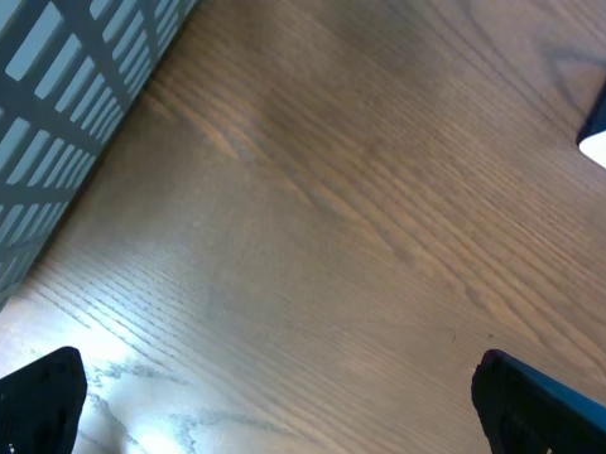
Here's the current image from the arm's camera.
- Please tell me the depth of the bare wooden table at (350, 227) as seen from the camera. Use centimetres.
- 36.9 cm, roughly.
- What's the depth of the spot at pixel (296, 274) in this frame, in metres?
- I'd estimate 0.359 m.
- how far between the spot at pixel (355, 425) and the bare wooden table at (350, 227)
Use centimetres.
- About 17.9 cm, straight-line.
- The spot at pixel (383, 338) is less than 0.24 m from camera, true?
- No
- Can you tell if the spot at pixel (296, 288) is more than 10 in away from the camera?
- Yes
